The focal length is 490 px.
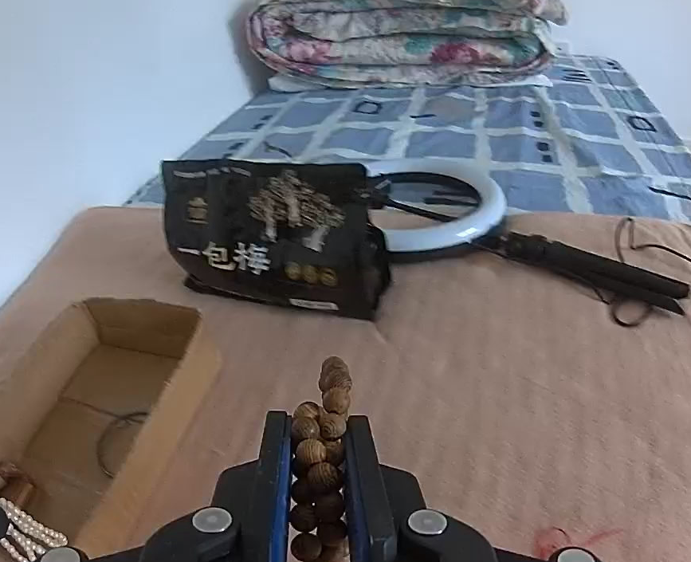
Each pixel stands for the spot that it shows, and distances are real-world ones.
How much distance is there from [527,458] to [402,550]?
11.85 inches

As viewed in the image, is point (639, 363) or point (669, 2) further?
point (669, 2)

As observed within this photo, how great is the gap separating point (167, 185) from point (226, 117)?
711mm

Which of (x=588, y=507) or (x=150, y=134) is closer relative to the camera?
(x=588, y=507)

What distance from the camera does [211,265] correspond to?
0.508 meters

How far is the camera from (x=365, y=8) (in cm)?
101.5

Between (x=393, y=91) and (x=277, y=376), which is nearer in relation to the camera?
(x=277, y=376)

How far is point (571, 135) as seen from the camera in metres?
0.797

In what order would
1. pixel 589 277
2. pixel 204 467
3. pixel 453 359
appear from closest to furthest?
pixel 204 467 < pixel 453 359 < pixel 589 277

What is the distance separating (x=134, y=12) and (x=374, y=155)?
1.761 ft

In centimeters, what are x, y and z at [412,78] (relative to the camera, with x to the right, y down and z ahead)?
(16.5, -48.2, 109.6)

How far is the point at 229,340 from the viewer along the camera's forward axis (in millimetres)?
475

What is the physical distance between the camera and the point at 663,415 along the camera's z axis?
0.333m

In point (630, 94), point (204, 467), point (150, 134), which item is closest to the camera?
point (204, 467)

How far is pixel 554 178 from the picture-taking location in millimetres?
683

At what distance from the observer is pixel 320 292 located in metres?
0.468

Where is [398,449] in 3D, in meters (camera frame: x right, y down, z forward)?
(0.042, 0.127, 0.354)

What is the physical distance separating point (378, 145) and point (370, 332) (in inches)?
18.42

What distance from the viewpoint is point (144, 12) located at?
0.795 metres

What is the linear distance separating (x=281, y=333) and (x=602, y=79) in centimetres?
114.1

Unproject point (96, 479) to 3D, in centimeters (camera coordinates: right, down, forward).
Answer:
(-20.6, 16.5, 34.6)

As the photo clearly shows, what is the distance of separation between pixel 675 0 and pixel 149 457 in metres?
1.759

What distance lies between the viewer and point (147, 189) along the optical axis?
842 millimetres
